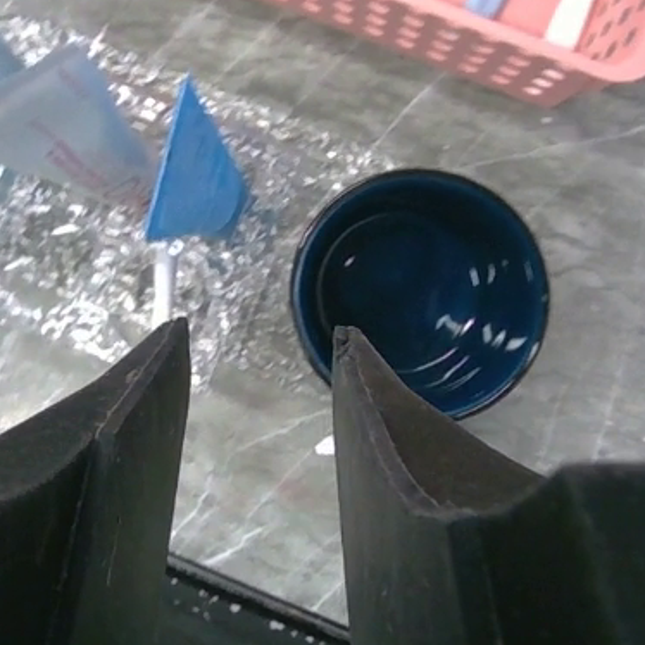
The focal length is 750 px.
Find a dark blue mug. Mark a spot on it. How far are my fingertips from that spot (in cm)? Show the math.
Where the fingertips would meet: at (257, 340), depth ≈ 14.9 cm
Dark blue mug: at (416, 259), depth ≈ 33.5 cm
Ahead = object depth - fingertip depth = 33.5 - 14.9 = 18.6 cm
Right of the fingertips ≈ 6.4 cm
Down from the fingertips ≈ -1.3 cm
Straight-line distance = √(ahead² + right² + down²) = √(18.6² + 6.4² + (-1.3)²) = 19.7 cm
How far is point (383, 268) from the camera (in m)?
0.336
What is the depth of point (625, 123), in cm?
34.7
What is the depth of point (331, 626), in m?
0.340
